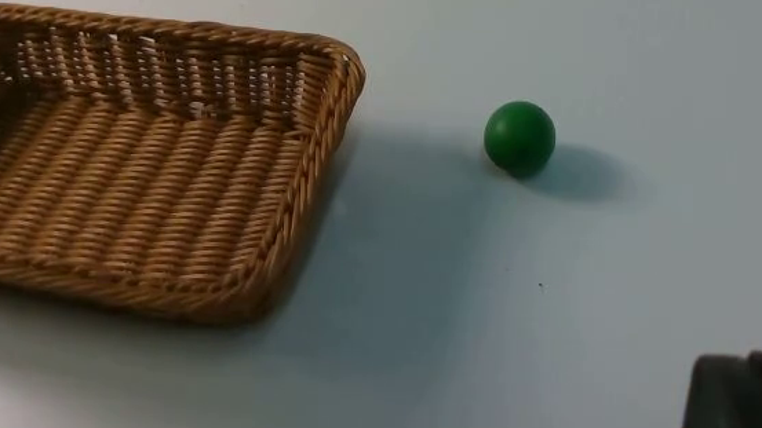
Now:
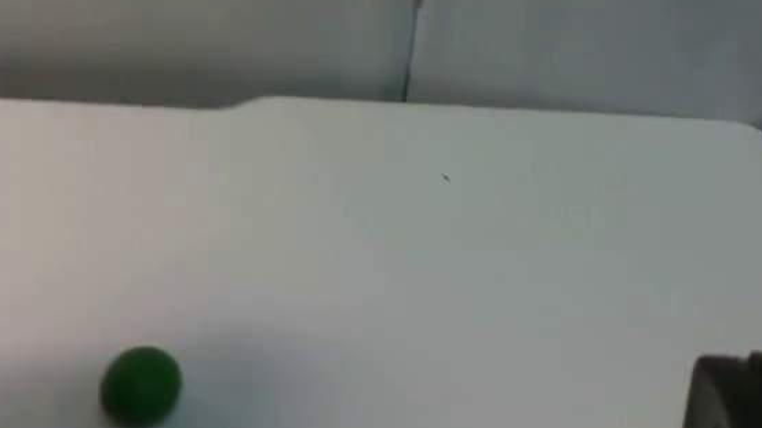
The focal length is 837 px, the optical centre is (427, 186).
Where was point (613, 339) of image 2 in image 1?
out of view
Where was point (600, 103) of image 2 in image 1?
out of view
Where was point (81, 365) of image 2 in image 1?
[459, 118]
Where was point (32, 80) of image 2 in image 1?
out of view
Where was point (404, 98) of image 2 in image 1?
out of view
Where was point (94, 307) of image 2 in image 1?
[467, 70]
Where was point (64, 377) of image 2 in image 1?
[444, 126]
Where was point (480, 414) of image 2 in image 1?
out of view
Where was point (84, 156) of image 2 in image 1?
out of view
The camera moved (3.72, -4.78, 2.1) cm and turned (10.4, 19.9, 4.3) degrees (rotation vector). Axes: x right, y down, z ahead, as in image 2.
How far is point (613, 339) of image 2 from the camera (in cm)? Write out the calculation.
Same point in image 1: out of view, so can't triangulate
Depth ≈ 57.2 cm
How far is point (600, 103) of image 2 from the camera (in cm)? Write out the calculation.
Same point in image 1: out of view, so can't triangulate
Depth ≈ 81.9 cm
